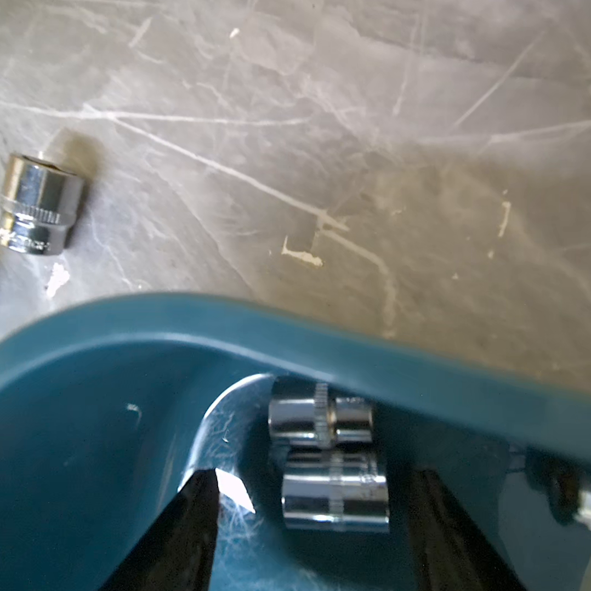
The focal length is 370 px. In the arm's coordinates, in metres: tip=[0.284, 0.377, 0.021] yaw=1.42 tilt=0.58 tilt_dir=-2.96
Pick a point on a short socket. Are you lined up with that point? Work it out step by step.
Short socket: at (41, 189)
Where the gripper would land: (304, 490)
Error right in the image ≈ -0.077 m
Error up in the image ≈ 0.076 m
Image right, in the arm's axes = (cos(yaw), sin(yaw)) = (cos(1.42), sin(1.42)) = (0.150, 0.989)
Image up, in the arm's axes = (-sin(yaw), cos(yaw)) = (-0.989, 0.150)
Move = error right × image right + error up × image up = -0.077 × (0.150, 0.989) + 0.076 × (-0.989, 0.150) = (-0.087, -0.065) m
New position = tip + move = (0.284, 0.377) + (-0.087, -0.065) = (0.197, 0.312) m
Distance to move = √((-0.087)² + (-0.065)²) = 0.109 m
Lined up (within 0.02 m)? 0.109 ≥ 0.02, so no
